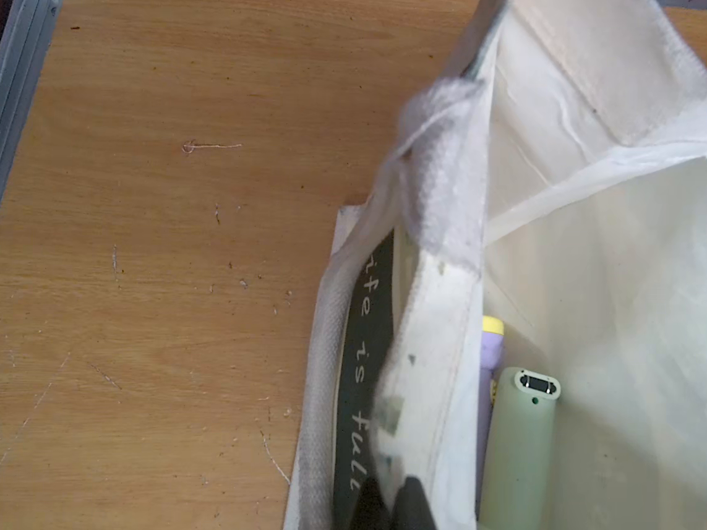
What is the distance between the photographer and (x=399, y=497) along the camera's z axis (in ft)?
0.255

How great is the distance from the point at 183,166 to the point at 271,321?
151 millimetres

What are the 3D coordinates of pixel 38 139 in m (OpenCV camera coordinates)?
(-0.269, -0.101, 0.374)

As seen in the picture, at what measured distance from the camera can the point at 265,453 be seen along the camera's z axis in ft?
0.998

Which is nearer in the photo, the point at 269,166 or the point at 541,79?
the point at 541,79

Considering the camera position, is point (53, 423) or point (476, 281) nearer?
point (476, 281)

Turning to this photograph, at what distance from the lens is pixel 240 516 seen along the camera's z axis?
0.295m

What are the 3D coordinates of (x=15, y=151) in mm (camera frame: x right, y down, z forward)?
(-294, -93, 384)

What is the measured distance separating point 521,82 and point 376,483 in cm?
10.2

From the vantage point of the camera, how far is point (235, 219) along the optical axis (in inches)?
13.88

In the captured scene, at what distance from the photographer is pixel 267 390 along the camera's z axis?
31.5 cm

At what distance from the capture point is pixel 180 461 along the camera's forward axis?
0.996 ft

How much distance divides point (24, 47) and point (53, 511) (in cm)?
39.0

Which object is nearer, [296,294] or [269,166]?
[296,294]

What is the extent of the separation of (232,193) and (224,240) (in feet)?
0.131

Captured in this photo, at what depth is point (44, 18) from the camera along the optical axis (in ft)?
1.382

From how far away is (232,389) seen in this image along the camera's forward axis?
0.316 metres

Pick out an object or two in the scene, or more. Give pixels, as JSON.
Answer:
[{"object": "green flashlight", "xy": [518, 454]}, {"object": "purple flashlight", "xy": [487, 377]}]
